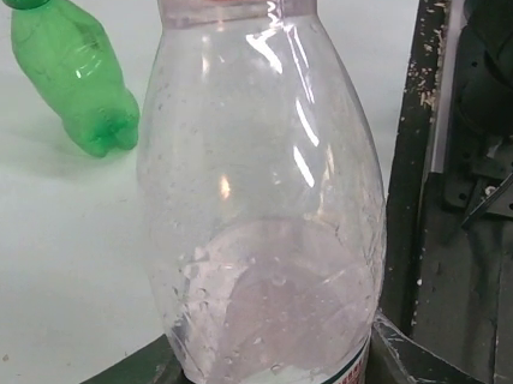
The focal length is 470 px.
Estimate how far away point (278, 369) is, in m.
0.090
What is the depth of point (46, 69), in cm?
30.4
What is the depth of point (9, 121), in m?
0.414
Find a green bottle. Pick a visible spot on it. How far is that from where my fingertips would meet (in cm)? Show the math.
Where the fingertips would meet: pixel (285, 310), depth ≈ 14.9 cm
Green bottle: pixel (61, 46), depth ≈ 29.6 cm
Ahead = object depth − fingertip depth = 29.6 − 14.9 = 14.7 cm
Right of the fingertips ≈ -14.4 cm
Down from the fingertips ≈ -15.0 cm
Distance = √(ahead² + right² + down²) = √(14.7² + (-14.4)² + (-15.0)²) = 25.5 cm
